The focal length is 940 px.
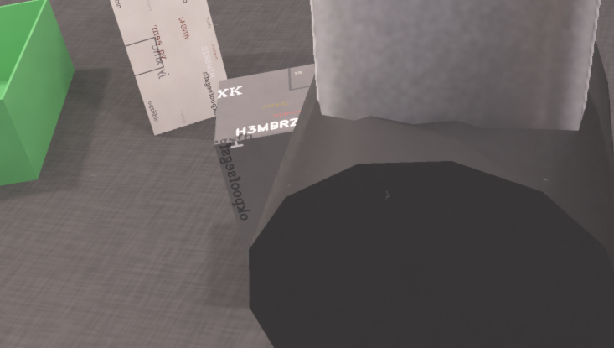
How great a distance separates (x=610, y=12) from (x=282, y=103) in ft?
1.267

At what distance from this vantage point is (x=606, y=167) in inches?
11.34

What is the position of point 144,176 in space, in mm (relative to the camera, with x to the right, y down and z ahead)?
(-123, 2, 711)

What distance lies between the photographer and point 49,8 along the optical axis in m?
0.831

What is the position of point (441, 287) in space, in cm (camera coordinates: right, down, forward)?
(3.8, 3.2, 26.7)

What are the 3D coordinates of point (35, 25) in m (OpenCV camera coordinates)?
(-0.227, -0.124, 0.787)

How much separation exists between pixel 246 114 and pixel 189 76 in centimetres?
23.0

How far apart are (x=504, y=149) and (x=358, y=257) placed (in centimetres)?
5.1

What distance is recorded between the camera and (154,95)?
73.5 centimetres

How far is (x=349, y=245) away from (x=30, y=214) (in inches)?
19.08

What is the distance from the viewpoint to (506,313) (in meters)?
0.268

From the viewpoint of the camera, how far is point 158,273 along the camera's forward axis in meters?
0.616

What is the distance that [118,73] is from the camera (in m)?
0.853

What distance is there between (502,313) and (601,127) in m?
0.071

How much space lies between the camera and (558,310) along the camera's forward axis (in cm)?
26.4

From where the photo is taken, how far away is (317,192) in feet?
0.838

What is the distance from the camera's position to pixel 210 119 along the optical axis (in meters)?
0.760

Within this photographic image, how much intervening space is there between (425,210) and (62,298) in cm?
41.5
